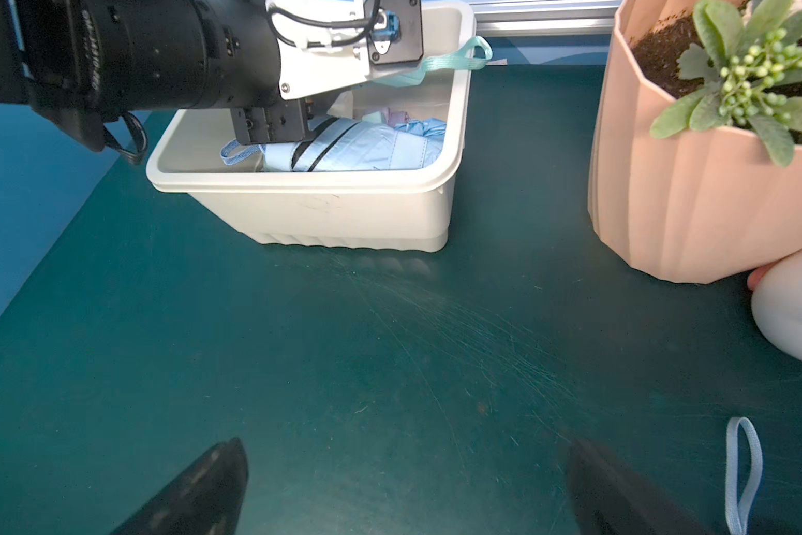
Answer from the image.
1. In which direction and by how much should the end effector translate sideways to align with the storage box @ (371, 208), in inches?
left: 1.1 in
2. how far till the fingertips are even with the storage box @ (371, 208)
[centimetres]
about 24.2 cm
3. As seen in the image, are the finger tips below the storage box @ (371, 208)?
yes
